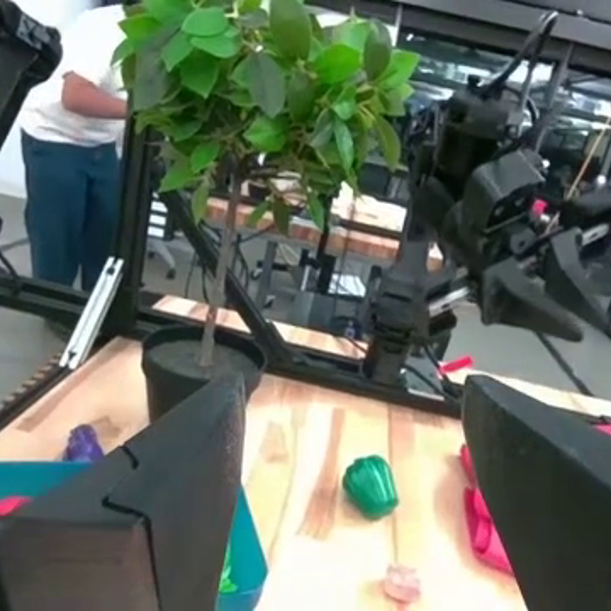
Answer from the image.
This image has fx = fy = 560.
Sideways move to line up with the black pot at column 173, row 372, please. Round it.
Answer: Left by 0.13m
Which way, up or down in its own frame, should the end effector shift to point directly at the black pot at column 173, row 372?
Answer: Down
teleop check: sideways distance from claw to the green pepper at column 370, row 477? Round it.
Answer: Right by 0.04m
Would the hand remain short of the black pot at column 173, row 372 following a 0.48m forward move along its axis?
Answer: No
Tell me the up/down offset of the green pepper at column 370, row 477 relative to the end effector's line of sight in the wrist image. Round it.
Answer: Down by 0.27m
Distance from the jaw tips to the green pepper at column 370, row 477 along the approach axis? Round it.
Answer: About 0.32m
